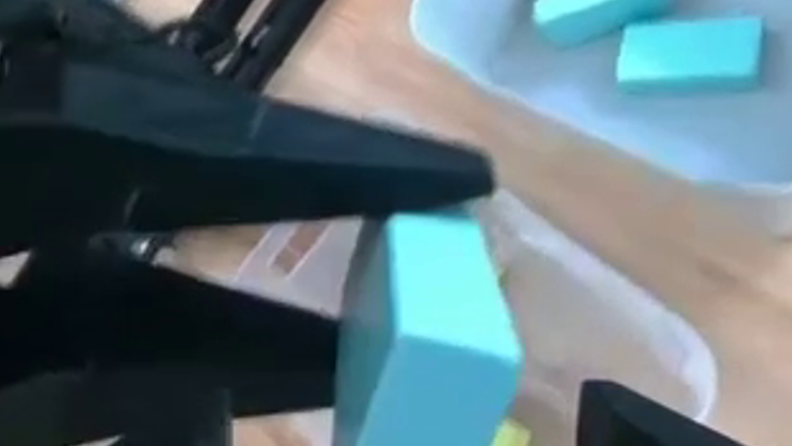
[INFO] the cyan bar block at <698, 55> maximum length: 61 millimeters.
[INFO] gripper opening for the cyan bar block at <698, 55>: 33 millimeters.
